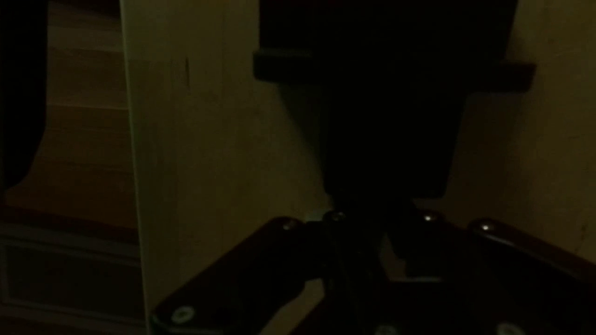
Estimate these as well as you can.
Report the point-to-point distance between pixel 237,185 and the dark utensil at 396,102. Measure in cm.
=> around 9.1cm
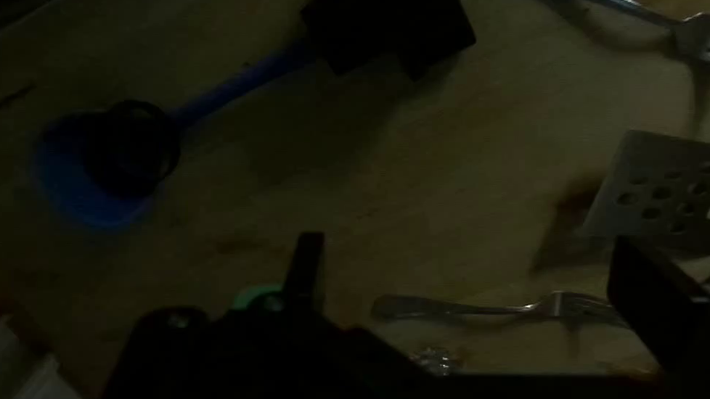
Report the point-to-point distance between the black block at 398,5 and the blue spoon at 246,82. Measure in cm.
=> around 11.8cm
